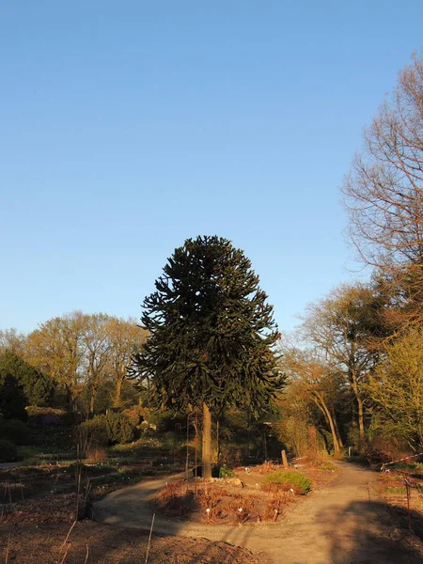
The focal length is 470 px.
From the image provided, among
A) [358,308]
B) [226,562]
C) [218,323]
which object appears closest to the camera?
[226,562]

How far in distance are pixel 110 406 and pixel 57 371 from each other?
585 centimetres

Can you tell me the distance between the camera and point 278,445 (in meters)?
33.7

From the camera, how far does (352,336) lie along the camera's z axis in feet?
111

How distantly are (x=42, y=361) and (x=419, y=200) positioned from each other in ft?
124

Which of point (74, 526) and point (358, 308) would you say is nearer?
point (74, 526)

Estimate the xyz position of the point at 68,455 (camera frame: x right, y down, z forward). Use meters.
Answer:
(-7.83, 9.47, 25.75)

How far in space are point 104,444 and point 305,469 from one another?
13.0 m

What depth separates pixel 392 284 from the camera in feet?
50.9

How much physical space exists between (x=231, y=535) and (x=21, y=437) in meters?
24.4

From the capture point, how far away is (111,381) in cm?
4819

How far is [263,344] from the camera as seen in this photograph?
1474 centimetres

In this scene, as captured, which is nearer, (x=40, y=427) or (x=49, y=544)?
(x=49, y=544)

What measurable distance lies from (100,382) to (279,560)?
39972 mm

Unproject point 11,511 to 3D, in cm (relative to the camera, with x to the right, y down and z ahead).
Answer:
(-421, 485, 994)

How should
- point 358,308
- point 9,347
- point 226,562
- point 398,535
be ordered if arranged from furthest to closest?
point 9,347
point 358,308
point 398,535
point 226,562

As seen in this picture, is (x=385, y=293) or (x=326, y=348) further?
(x=326, y=348)

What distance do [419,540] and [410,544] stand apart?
0.42 meters

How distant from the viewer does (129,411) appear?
4003cm

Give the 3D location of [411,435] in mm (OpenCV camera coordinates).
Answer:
(7323, 5635, 17281)

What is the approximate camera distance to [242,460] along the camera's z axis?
81.8 ft

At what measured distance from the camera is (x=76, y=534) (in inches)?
317

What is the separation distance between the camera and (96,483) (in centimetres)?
1466
